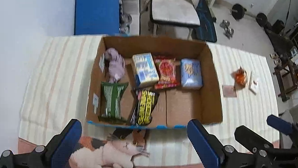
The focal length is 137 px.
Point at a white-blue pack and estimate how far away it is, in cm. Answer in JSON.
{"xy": [145, 69], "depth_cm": 39.8}
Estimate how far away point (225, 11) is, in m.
1.70
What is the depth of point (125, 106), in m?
0.40
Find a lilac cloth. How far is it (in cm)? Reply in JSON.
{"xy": [115, 65], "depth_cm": 40.2}
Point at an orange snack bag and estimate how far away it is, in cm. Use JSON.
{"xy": [239, 76], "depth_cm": 41.7}
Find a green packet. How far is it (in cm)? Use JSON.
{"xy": [112, 99], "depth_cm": 35.3}
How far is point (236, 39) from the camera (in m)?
1.46
